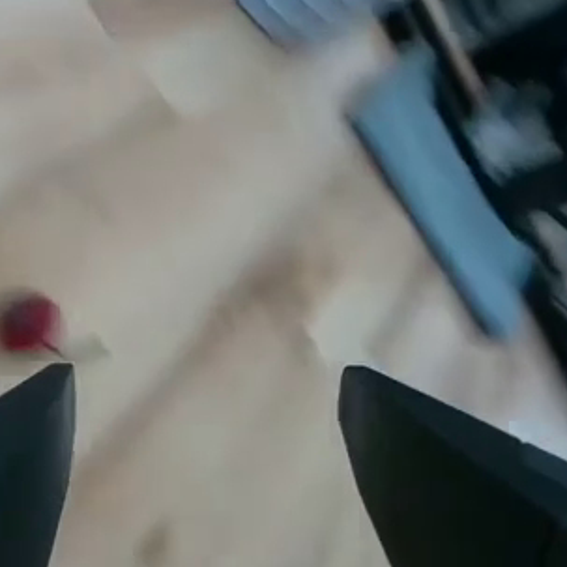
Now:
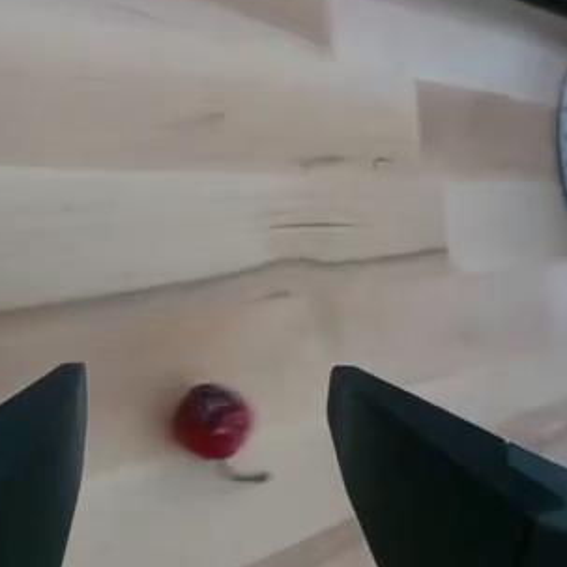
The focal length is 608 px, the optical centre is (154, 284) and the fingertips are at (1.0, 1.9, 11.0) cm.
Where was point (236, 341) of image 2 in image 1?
[15, 242]
